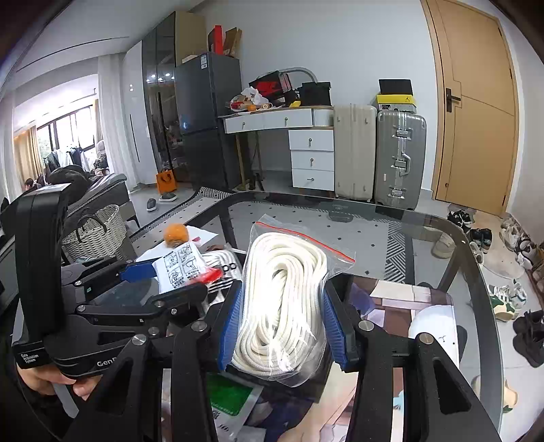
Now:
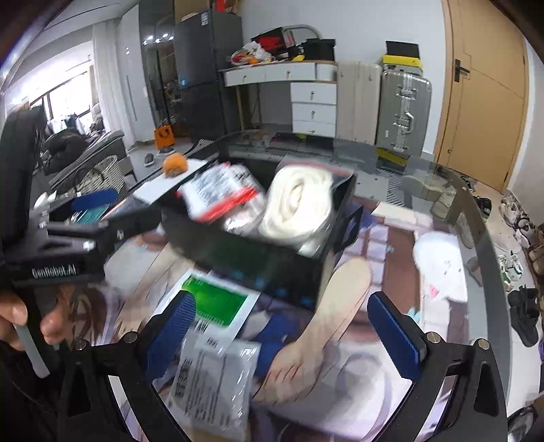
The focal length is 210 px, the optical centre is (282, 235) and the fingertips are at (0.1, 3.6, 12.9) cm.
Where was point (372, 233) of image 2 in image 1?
[369, 318]
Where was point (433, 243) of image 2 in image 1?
[429, 319]
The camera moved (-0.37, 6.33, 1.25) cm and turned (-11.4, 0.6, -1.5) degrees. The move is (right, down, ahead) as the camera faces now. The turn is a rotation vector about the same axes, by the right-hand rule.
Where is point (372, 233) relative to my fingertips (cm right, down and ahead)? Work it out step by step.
Same point in image 1: (369, 318)
Lens distortion: too large to triangulate
Depth ~ 23.9 cm
Right of the camera ~ 11.0 cm
Down from the camera ~ -0.3 cm
From the fingertips = (right, down, depth) - fingertips = (11.0, -0.3, 23.9) - (0.1, 3.6, 12.9) = (10.9, -3.9, 11.0) cm
Is that point where the fingertips would close? no
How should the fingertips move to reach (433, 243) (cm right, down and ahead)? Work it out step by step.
Same point in image 1: (429, 319)
Lens distortion: too large to triangulate
Depth ~ 21.7 cm
Right of the camera ~ 19.4 cm
Down from the camera ~ 1.0 cm
From the fingertips = (right, down, depth) - fingertips = (19.4, 1.0, 21.7) - (0.1, 3.6, 12.9) = (19.3, -2.6, 8.8) cm
Is that point where the fingertips would close? no
